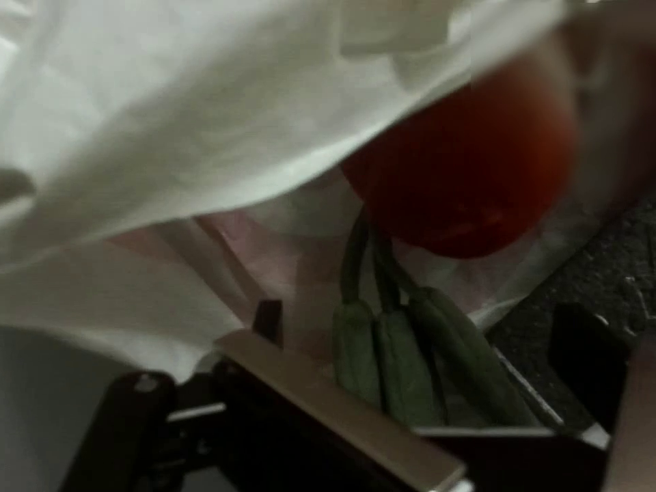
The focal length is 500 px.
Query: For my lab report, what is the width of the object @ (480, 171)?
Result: 65 millimeters
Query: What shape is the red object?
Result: Round, like a ball.
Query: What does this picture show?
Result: It shows a round red object and some green, pod-like objects with stems, partly surrounded by crumpled whitish sheet material, with your gripper in the foreground.
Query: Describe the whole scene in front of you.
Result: Your dark gripper with brownish-grey pads reaches in from the bottom of a dimly lit view. Just beyond it are several green, pod-like objects with stems, with a red object behind them. Crumpled, whitish sheet material hangs over the upper left, and a dark speckled surface is visible on the right.
